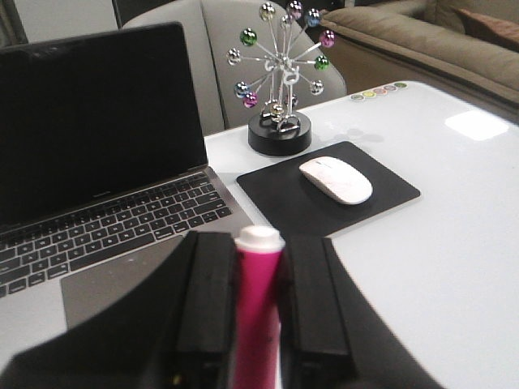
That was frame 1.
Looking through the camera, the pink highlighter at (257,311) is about 11.1 cm away.
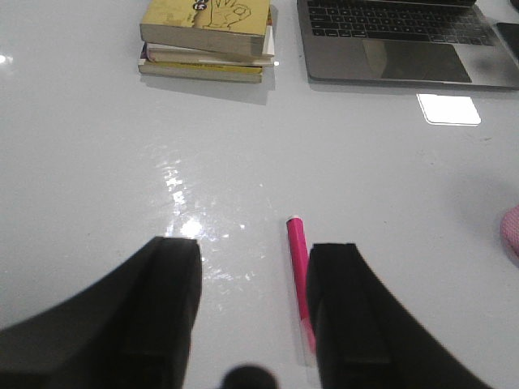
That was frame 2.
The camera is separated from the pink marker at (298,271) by 34.8 cm.
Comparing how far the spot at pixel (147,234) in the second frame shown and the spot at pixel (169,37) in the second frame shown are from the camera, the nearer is the spot at pixel (147,234) in the second frame shown.
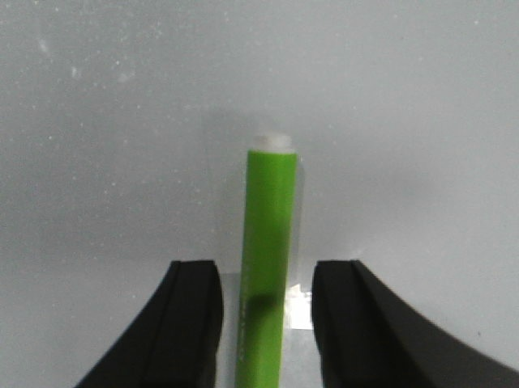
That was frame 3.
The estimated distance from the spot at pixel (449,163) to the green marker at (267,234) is 7.1 cm.
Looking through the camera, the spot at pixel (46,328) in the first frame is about 38.3 cm away.
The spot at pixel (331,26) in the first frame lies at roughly 155.5 cm from the camera.
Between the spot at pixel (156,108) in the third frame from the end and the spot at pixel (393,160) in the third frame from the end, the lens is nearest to the spot at pixel (156,108) in the third frame from the end.
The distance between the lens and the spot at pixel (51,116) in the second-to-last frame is 44.3 cm.
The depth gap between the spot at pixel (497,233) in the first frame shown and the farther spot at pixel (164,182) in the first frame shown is 8.2 cm.
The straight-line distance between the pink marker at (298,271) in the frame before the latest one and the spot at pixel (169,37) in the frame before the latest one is 30.9 cm.
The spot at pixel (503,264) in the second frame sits 38.3 cm from the camera.
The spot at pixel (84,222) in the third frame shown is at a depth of 14.0 cm.
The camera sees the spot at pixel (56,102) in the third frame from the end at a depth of 47.1 cm.
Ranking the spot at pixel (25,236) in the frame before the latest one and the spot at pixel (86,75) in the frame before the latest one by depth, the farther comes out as the spot at pixel (86,75) in the frame before the latest one.
